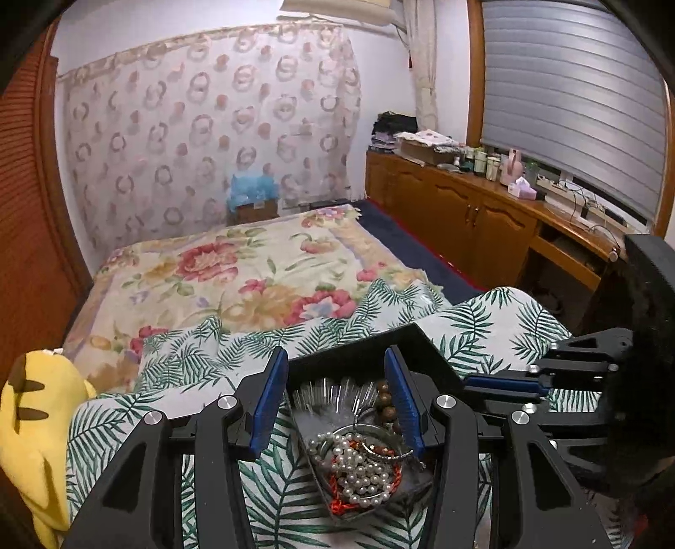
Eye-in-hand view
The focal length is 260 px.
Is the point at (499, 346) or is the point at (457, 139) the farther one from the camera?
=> the point at (457, 139)
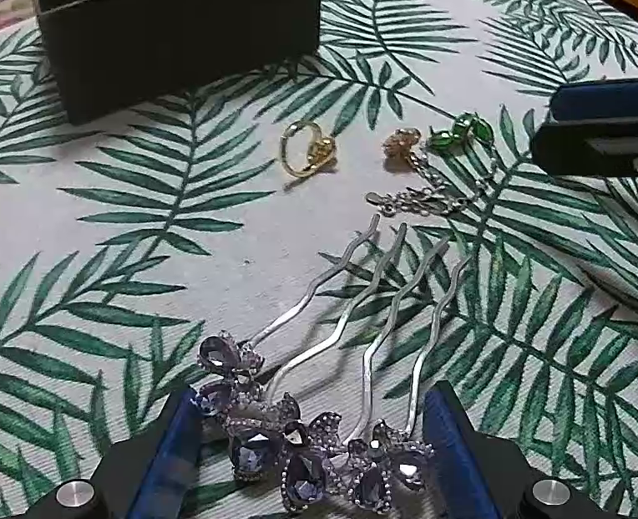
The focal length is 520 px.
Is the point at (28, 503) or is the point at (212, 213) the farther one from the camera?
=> the point at (212, 213)
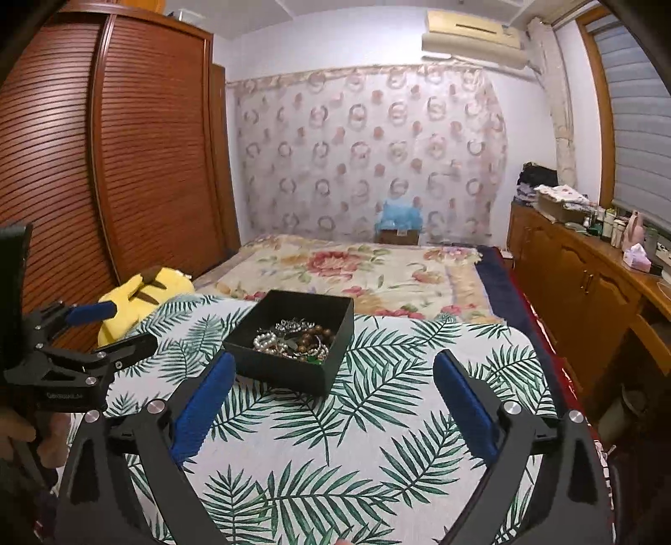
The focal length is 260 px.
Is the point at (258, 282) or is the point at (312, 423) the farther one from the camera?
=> the point at (258, 282)
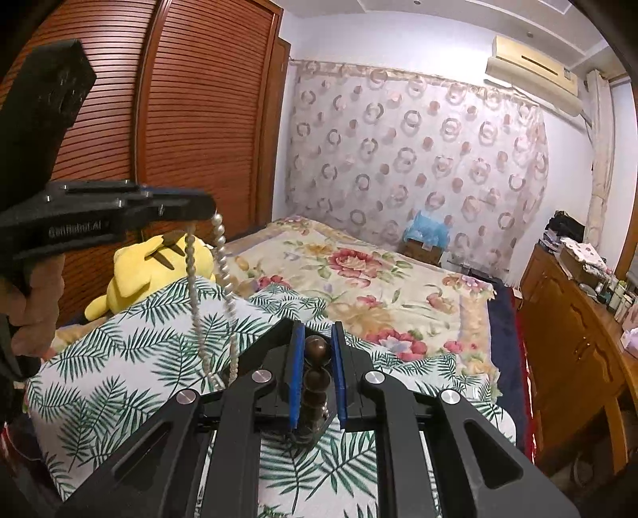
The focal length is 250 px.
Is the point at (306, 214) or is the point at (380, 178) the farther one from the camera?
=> the point at (306, 214)
